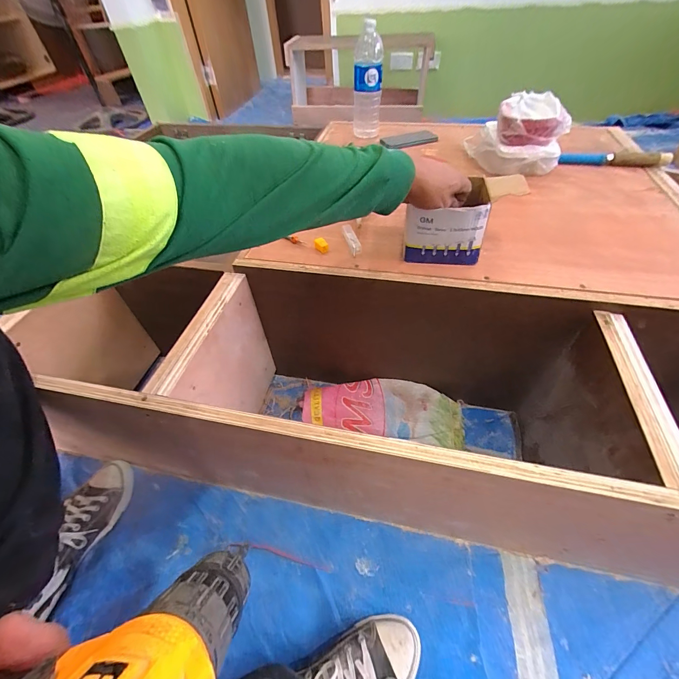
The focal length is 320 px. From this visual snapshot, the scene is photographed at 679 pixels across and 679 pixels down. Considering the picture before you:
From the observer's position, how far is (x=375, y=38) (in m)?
0.776

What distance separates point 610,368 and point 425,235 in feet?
1.044

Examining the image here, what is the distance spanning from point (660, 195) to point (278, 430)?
2.852 feet

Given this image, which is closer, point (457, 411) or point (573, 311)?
point (573, 311)

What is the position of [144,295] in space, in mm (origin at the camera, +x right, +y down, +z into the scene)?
(-402, -91, 668)

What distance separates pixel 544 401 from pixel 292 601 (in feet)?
1.829

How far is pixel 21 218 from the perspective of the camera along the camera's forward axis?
0.579ft

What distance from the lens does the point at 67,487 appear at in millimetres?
661

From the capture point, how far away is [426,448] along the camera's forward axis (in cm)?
36.6

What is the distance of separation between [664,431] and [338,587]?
0.515 m

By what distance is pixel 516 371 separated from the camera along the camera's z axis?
0.614 m

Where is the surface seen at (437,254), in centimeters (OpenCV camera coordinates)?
(16.1, -14.0, 53.4)

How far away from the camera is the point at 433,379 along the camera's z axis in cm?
70.4

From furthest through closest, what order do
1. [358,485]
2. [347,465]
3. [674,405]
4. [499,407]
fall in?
[499,407]
[674,405]
[358,485]
[347,465]

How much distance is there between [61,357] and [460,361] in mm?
759

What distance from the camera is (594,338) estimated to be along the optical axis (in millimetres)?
483

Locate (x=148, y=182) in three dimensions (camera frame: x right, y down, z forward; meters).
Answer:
(-0.128, -0.105, 0.217)

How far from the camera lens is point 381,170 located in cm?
36.1

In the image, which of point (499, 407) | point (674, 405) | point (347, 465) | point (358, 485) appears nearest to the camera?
point (347, 465)

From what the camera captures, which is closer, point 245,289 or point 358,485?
point 358,485

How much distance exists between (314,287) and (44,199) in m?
0.422

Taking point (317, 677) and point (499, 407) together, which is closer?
point (317, 677)

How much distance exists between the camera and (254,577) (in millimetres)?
541
